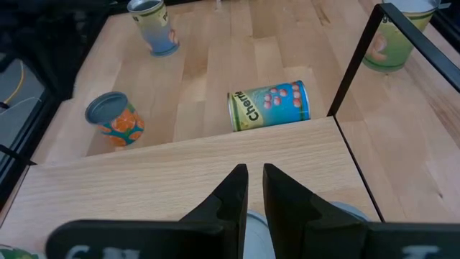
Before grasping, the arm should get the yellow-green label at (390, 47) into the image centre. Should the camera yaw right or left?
right
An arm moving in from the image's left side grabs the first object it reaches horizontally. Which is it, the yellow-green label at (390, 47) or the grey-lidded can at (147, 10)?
the grey-lidded can
